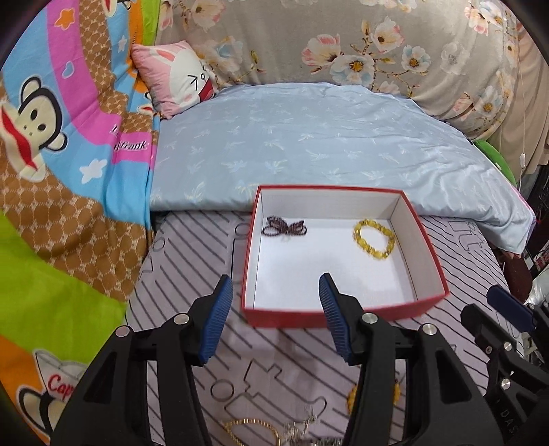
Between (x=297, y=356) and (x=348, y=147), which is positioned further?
(x=348, y=147)

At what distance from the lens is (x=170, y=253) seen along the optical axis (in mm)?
295

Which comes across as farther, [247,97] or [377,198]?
[247,97]

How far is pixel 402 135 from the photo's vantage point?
0.539m

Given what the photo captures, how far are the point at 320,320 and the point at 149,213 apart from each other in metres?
0.326

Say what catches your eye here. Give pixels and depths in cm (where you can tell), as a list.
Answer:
- red box (317, 272)
- cartoon-monkey blanket (62, 137)
- pink rabbit pillow (178, 79): 59.4 cm
- yellow bead bracelet (375, 237)
- dark beaded strand (285, 227)
- pale blue quilt (309, 144): 44.9 cm

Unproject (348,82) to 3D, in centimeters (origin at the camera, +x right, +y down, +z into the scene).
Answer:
(36.3, -69.2, 82.8)

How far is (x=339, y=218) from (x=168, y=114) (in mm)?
691

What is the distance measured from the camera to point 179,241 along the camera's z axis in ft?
1.024

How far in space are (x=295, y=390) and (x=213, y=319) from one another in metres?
0.167

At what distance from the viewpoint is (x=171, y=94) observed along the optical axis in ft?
1.968

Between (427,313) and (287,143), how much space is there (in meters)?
0.425

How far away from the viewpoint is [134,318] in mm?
216

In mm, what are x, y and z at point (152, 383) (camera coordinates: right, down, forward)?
(-142, 186, 161)

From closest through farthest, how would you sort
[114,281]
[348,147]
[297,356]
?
[297,356], [114,281], [348,147]

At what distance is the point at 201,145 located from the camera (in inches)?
17.83

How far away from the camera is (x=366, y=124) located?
1.883ft

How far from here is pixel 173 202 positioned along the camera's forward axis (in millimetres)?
330
